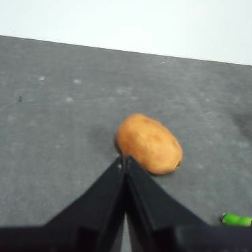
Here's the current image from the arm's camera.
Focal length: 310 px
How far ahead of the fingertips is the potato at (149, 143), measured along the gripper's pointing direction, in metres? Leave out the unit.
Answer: 0.221
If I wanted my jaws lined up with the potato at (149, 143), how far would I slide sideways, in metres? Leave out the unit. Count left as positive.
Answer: -0.030
